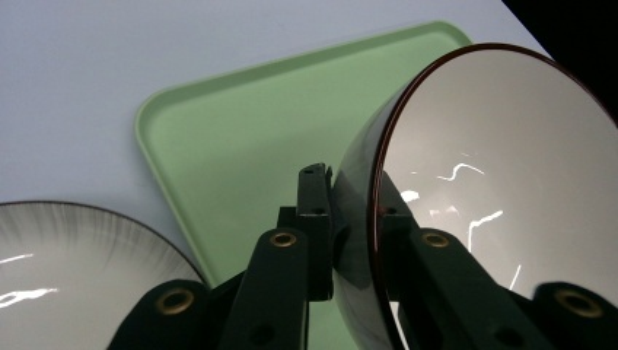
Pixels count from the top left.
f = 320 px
What's the z-distance of the tray near column 241, row 146 from the camera? I need it in centimetres. Roughly is fine. I'd say 24 centimetres.
From the viewpoint of this shot, is the plate near column 72, row 277 under 8 centimetres away? (yes/no) No
How far off is the point at column 53, row 131 from whoever took this picture? I need it in centimetres. Roughly is fine. 20 centimetres or so.
Estimate the camera's range to the point at column 35, row 204. I need it in centimetres. Roughly is fine. Roughly 16 centimetres from the viewpoint.
So is the point at column 609, row 165 further from the camera than 20 centimetres, would you say? (yes/no) No
Which is at a greater distance from the camera, the point at column 226, row 236 or the point at column 185, row 273? The point at column 226, row 236 is further away.
